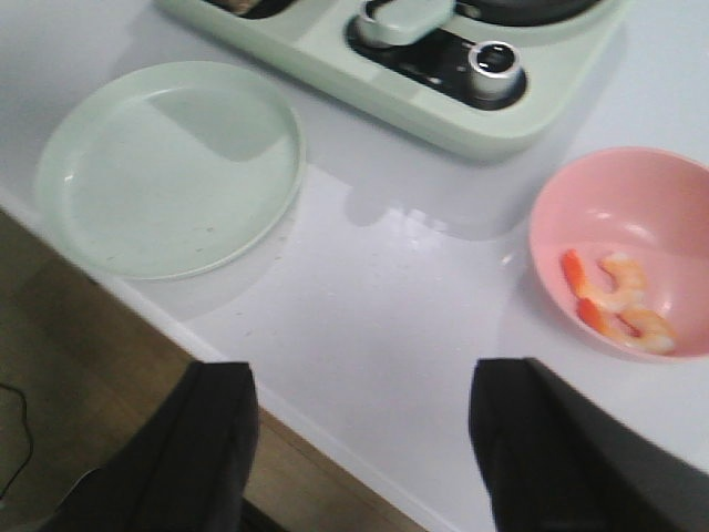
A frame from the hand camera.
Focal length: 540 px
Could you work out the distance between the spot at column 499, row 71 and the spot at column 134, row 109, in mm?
274
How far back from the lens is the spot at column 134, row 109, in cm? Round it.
43
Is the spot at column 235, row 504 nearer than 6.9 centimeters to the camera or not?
No.
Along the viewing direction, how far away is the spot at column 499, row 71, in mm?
337
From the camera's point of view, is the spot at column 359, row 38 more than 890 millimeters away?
No.
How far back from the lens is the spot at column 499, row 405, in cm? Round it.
10
